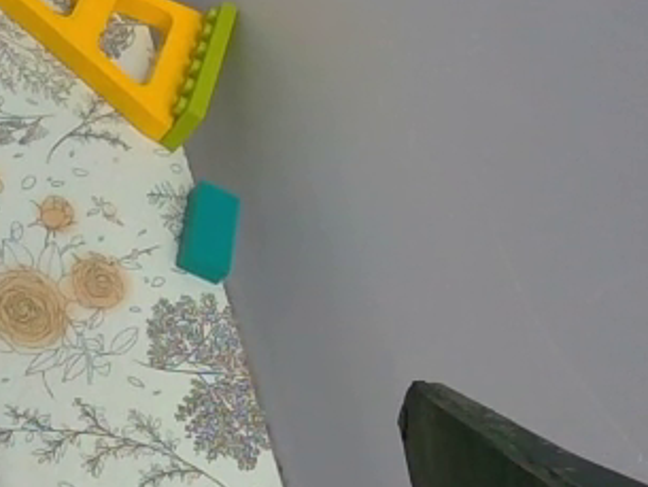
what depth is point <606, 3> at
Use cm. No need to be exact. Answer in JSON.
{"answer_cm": 37}
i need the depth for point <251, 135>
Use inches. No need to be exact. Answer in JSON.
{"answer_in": 21}
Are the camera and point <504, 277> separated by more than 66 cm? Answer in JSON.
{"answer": false}
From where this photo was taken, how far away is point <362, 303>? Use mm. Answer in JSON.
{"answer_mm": 458}
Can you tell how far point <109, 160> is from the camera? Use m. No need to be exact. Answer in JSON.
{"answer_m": 0.46}
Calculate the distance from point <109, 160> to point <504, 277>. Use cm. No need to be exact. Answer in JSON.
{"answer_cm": 20}
